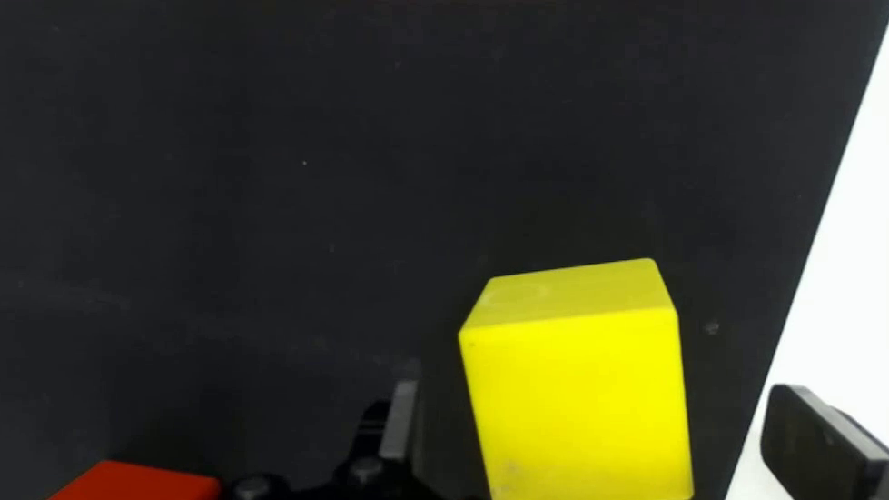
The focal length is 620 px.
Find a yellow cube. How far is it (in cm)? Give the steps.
Pixel: (580, 401)
Edges: (470, 399), (683, 378)
Size in the image = √((683 − 470)² + (399 − 378)²) = 214 px
Physical size ≈ 4.9 cm
Distance = focal length × physical size / size in the image = 620 × 4.9 / 214 = 14.2 cm
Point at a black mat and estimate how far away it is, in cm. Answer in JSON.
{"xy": [216, 182], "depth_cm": 19.7}
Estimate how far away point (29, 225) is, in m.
0.214
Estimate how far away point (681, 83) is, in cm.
16.5
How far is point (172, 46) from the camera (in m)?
0.185
